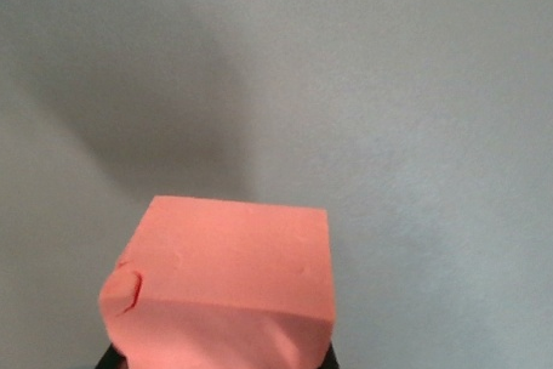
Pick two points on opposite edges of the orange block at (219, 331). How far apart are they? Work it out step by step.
Physical size: about 5.9 cm
Edge pixels: (105, 321), (328, 341)
Size in pixels = sqrt((328 - 105)^2 + (341 - 321)^2) = 224 px
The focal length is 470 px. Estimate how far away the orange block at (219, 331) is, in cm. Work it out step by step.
Depth = focal length * physical size / size in pixels = 470 * 5.9 / 224 = 12.4 cm
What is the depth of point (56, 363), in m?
0.297
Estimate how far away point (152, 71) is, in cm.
23.2
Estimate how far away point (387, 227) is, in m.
0.261
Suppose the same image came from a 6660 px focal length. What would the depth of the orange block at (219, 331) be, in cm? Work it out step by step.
Depth = focal length * physical size / size in pixels = 6660 * 5.9 / 224 = 175.4 cm
